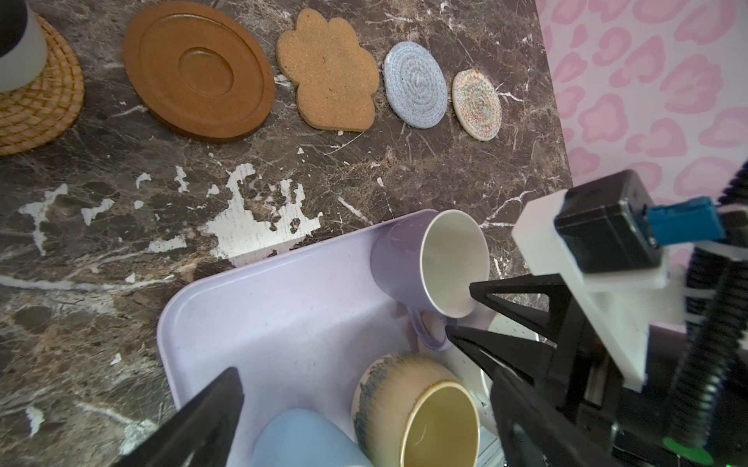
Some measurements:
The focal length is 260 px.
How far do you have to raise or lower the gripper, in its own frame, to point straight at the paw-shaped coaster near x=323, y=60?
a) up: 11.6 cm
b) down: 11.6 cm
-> a)
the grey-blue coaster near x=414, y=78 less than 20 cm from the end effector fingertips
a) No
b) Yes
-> a)
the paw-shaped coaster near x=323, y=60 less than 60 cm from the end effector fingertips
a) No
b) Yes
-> b)
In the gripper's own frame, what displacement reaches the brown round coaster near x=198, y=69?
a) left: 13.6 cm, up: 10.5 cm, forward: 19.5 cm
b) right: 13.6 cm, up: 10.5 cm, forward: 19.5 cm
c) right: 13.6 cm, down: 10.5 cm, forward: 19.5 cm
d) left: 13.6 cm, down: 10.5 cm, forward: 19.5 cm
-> a)
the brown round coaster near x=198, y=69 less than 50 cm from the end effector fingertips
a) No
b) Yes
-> b)
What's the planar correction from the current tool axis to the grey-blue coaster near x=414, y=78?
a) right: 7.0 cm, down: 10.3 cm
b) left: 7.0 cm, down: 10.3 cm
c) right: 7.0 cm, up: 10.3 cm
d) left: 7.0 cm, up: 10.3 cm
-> c)
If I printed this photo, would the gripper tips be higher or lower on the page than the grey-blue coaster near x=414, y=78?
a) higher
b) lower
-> b)
